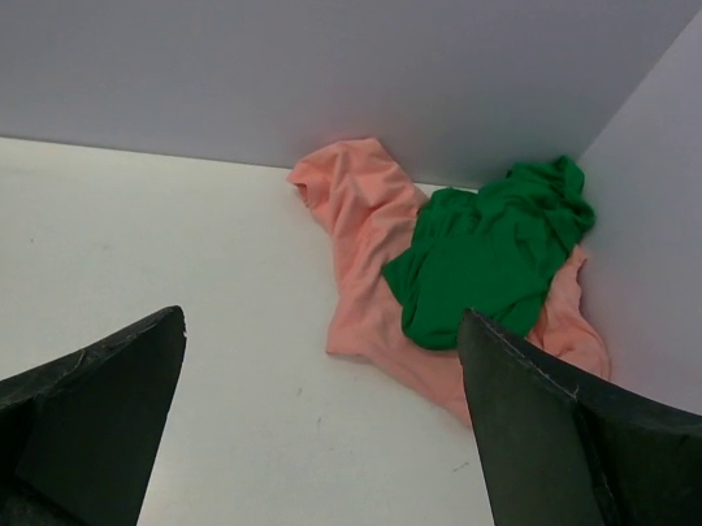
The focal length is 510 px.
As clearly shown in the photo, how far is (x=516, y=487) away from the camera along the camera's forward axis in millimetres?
102

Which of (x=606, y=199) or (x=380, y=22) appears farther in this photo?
(x=606, y=199)

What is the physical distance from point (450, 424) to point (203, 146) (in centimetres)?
44.2

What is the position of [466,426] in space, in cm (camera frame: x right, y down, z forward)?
(12.0, 17.2, 54.1)

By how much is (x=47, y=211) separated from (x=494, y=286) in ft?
1.71

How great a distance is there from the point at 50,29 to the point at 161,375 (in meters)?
0.52

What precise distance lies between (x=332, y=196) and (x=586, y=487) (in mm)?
548

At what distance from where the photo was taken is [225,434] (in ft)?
1.64

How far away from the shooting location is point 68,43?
514 millimetres

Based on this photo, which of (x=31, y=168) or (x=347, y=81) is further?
(x=31, y=168)

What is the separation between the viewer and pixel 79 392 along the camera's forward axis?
0.09 metres

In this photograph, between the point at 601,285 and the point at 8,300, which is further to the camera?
the point at 601,285

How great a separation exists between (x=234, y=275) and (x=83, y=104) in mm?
269

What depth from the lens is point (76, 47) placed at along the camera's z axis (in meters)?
0.52

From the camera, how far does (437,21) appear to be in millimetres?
491

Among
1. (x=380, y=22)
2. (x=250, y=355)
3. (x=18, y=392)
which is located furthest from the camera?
(x=250, y=355)

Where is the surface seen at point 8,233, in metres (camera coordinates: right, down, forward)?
(-0.390, -0.034, 0.567)

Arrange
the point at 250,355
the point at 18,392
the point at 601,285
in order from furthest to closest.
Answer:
the point at 601,285 → the point at 250,355 → the point at 18,392

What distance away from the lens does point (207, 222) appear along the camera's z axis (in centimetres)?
61.5

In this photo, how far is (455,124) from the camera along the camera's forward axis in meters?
0.61

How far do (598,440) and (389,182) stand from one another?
1.891ft

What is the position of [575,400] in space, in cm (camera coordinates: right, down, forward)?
(3.6, 2.2, 8.3)

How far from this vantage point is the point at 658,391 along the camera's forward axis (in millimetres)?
491
